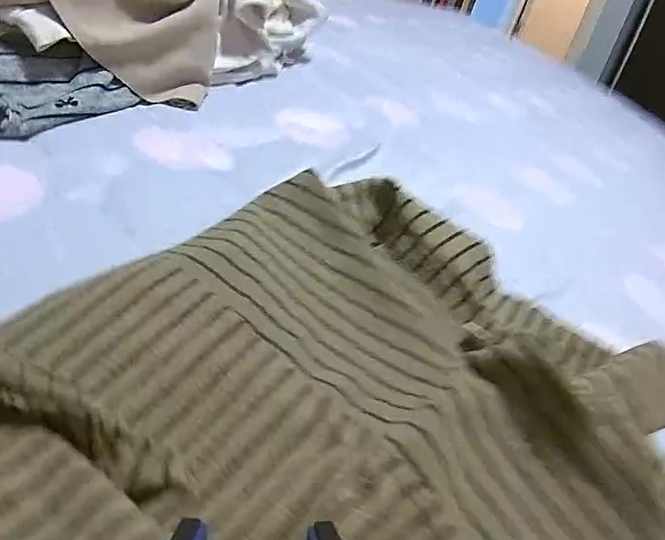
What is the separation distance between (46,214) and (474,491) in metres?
0.268

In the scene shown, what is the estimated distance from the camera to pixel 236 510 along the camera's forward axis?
0.203 m

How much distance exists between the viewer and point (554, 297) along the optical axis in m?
0.424

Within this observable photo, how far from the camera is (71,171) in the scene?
1.234ft

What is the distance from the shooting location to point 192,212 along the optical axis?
37.1 centimetres

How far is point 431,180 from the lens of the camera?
1.688 ft

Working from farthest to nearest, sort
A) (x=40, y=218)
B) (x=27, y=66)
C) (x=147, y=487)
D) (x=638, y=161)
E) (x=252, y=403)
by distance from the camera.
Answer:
(x=638, y=161), (x=27, y=66), (x=40, y=218), (x=252, y=403), (x=147, y=487)

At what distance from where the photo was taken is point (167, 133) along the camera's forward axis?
17.77 inches

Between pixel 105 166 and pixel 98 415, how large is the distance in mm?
232

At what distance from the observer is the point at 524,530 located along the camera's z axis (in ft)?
0.717

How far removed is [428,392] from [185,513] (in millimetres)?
124

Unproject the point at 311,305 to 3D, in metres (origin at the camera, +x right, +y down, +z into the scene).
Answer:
(-0.010, 0.017, 0.302)

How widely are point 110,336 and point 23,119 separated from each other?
248mm

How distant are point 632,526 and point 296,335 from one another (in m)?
0.171

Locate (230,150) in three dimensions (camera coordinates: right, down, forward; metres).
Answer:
(-0.073, -0.089, 0.453)

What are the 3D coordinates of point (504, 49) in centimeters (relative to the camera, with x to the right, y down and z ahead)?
(36.7, -47.9, 125.1)

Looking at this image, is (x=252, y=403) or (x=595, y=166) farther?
(x=595, y=166)

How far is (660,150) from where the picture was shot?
103.5 cm

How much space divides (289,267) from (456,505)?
0.493 ft

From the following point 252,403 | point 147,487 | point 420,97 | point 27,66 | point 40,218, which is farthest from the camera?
point 420,97

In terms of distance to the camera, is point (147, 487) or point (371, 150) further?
point (371, 150)

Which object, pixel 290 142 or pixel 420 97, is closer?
pixel 290 142

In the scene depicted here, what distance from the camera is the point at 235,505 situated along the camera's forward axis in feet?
0.670
